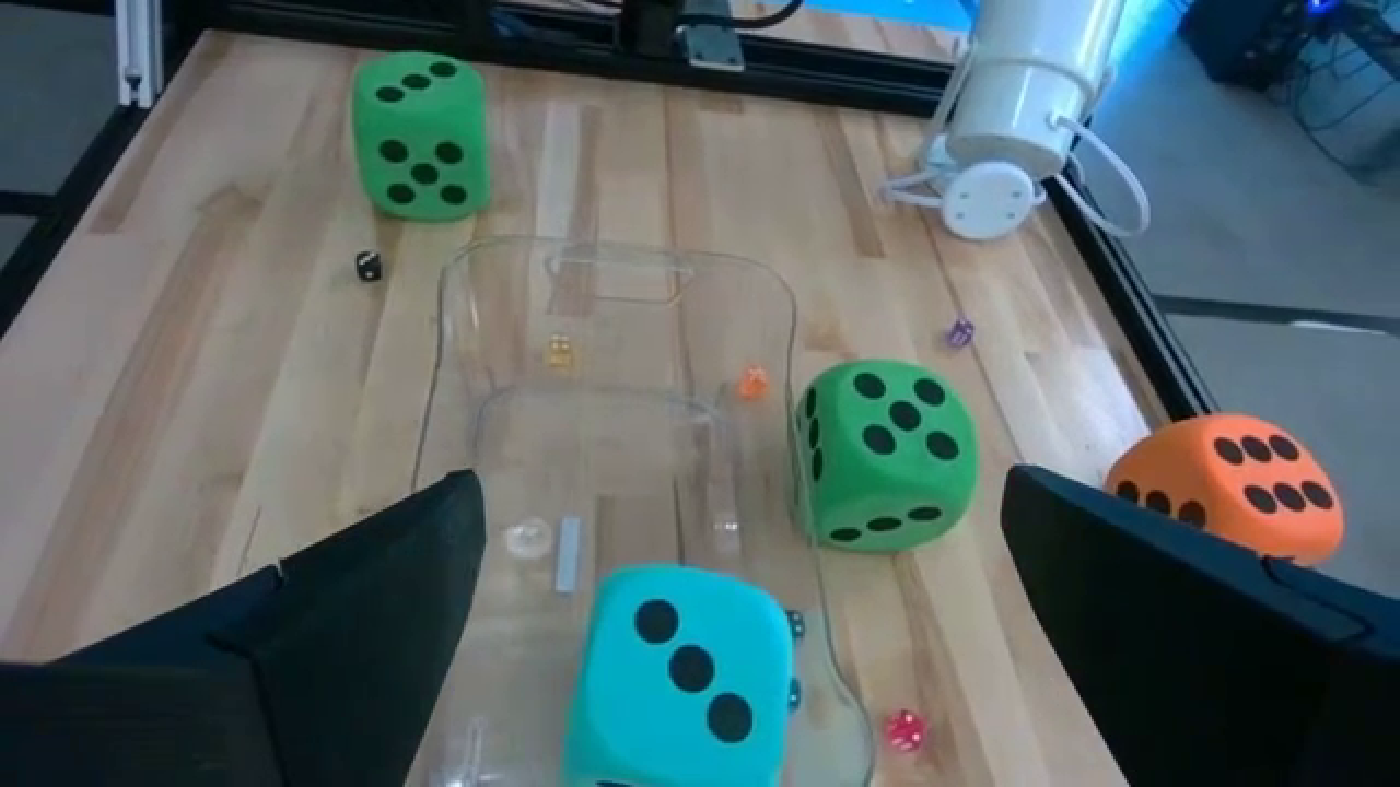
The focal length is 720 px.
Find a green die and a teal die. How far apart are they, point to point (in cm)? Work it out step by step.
Green die: at (421, 95), depth ~ 43.8 cm
Teal die: at (679, 713), depth ~ 25.1 cm
Offset across the image ~ 33.9 cm
Depth offset = 43.8 - 25.1 = 18.7 cm
Total distance = sqrt(offset across the image**2 + depth offset**2) = sqrt(33.9**2 + 18.7**2) = 38.7 cm
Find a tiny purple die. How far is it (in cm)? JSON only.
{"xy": [959, 335], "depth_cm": 50.5}
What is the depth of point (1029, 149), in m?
0.523
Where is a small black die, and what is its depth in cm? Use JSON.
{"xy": [366, 261], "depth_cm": 43.9}
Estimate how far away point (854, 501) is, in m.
0.348
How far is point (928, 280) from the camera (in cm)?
54.2
